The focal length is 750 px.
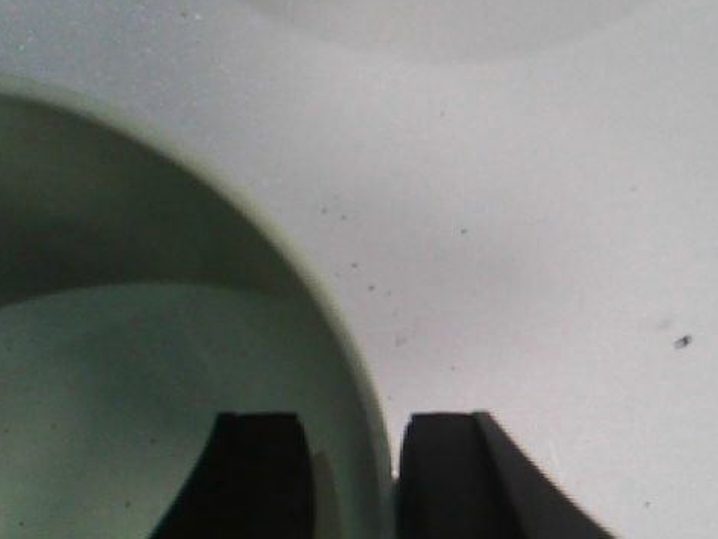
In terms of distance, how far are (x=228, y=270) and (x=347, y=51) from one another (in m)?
0.06

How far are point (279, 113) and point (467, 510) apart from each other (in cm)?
10.3

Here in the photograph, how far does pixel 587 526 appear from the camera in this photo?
0.09 meters

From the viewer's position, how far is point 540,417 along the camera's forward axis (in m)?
0.18

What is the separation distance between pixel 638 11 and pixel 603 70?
0.02m

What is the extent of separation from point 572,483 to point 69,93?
0.14m

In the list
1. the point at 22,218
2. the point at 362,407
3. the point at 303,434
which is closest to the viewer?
the point at 303,434

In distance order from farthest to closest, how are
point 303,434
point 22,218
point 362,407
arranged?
1. point 362,407
2. point 22,218
3. point 303,434

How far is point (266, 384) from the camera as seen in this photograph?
0.529ft

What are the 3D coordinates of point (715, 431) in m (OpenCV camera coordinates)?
(0.085, 0.039, 0.183)

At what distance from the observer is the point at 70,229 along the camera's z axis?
151 millimetres

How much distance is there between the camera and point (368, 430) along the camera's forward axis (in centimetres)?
16.5

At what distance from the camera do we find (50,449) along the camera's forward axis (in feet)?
0.52

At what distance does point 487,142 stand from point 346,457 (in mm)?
78

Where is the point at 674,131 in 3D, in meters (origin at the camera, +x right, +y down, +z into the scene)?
(0.074, -0.032, 0.180)

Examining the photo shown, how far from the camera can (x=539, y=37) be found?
175mm

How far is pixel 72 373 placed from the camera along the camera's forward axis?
16.0 cm

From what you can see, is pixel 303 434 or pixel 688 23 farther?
pixel 688 23

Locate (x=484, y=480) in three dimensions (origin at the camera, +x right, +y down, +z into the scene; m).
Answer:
(0.016, 0.027, 0.098)

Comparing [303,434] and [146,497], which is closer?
[303,434]

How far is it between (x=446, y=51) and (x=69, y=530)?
0.441 feet

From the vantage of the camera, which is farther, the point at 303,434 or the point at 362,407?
the point at 362,407

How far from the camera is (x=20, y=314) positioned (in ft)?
0.52
